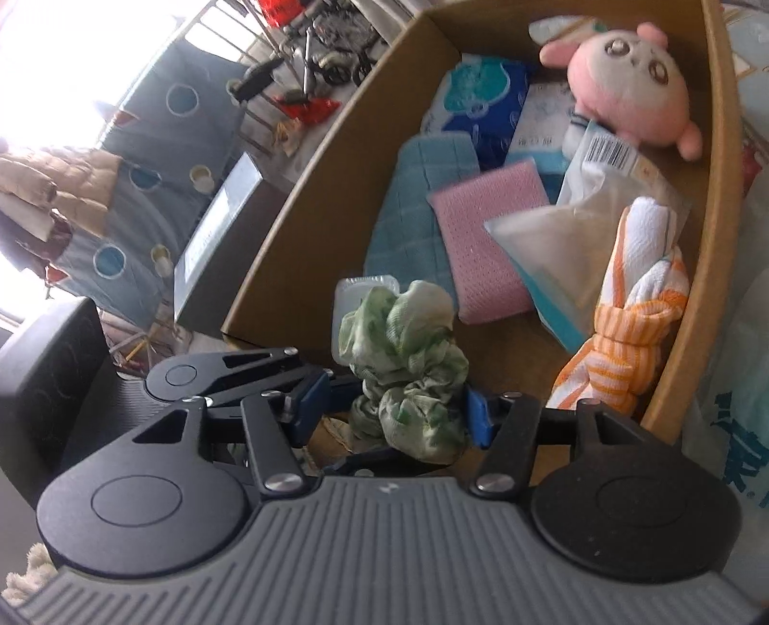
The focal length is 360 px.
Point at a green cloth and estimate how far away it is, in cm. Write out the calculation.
Pixel: (396, 341)
Opposite edges: (395, 295), (418, 458)
Apparent span = sqrt((418 - 395)^2 + (458 - 295)^2) = 165 px
True span ≈ 6.4 cm
Depth = focal length * true span / apparent span = 360 * 6.4 / 165 = 14.0 cm
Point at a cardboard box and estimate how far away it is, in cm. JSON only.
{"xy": [316, 243], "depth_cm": 30.9}
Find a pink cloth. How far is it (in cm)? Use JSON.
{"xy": [489, 289], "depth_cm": 24.3}
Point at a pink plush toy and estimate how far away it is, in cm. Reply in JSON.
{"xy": [626, 83], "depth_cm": 18.2}
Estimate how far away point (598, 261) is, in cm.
19.1
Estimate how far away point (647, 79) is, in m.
0.172
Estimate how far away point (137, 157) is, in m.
1.673
